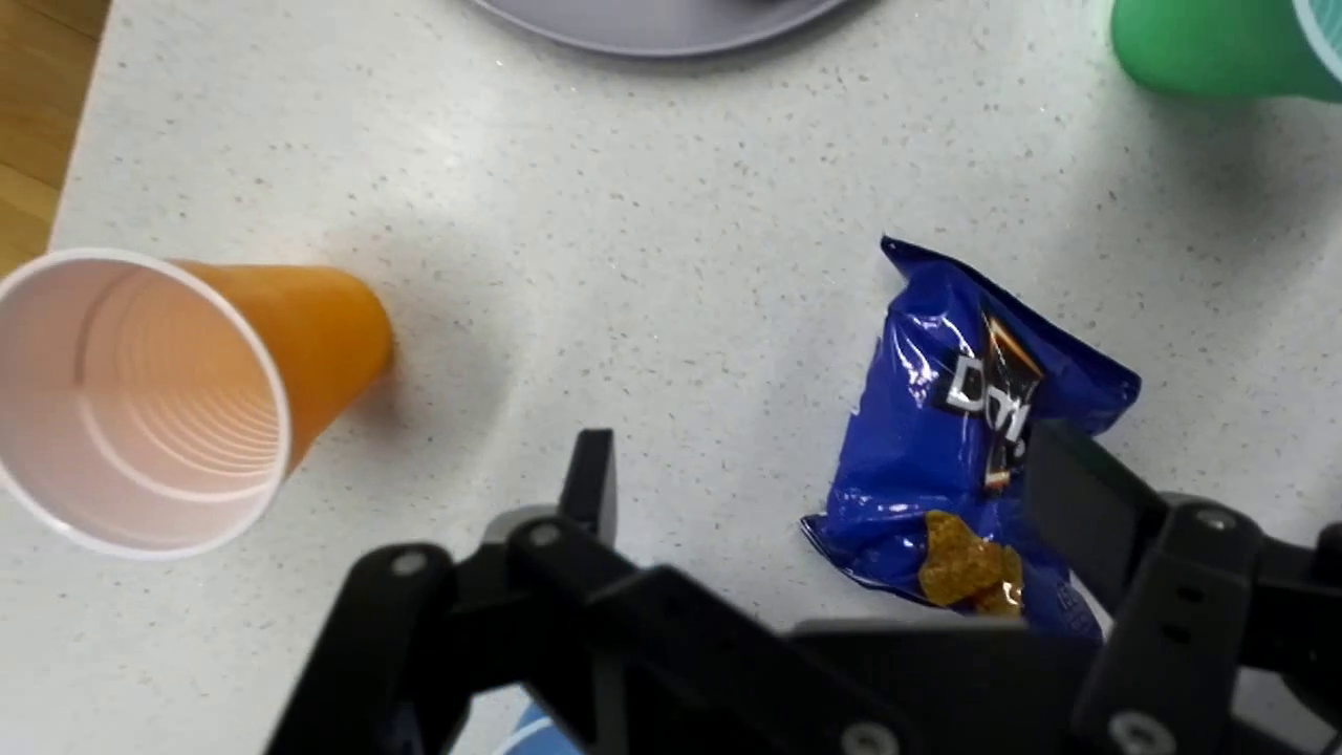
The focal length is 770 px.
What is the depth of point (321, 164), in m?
0.315
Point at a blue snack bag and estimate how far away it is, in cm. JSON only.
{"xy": [980, 370], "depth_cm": 28.2}
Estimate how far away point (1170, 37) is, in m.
0.260
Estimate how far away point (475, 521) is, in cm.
35.3
